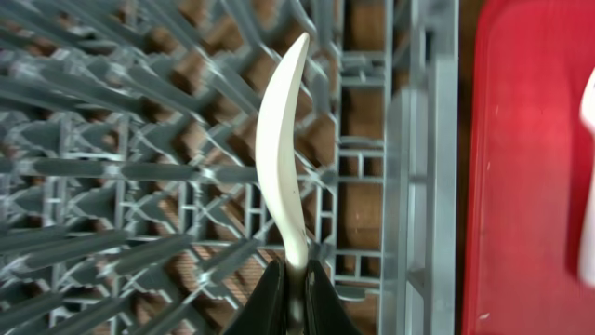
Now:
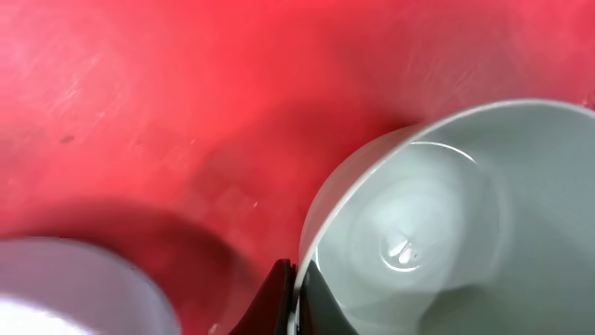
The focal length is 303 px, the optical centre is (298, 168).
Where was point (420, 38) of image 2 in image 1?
out of view
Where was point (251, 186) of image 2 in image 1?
out of view
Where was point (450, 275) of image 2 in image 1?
out of view
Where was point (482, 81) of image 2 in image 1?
out of view
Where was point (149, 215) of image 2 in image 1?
out of view
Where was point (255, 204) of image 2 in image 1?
out of view
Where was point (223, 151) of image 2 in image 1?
out of view
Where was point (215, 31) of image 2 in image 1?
out of view
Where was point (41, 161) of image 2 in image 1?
out of view
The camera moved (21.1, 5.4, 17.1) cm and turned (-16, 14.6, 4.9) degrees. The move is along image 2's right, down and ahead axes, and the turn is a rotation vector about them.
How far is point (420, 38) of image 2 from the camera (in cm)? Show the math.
In image 1: out of view, so can't triangulate
Depth by eye ≈ 11.2 cm
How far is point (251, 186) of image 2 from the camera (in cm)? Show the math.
In image 1: out of view, so can't triangulate
Depth by eye ≈ 11.6 cm
